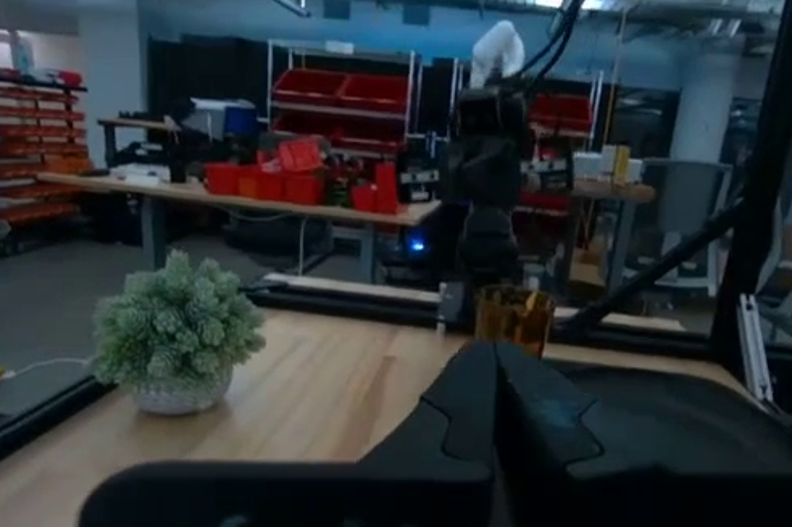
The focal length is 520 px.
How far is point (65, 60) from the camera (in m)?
4.49
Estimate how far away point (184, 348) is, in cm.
43.6
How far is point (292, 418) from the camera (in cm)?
50.4
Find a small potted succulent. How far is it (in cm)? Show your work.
Position in the image: (176, 327)
Edges: (130, 389), (221, 271)
Span in pixels = sqrt((221 - 130)^2 + (389 - 271)^2) = 149 px
Actual span: about 13.3 cm
Distance from the camera = focal length * actual span / span in pixels = 520 * 13.3 / 149 = 46.4 cm
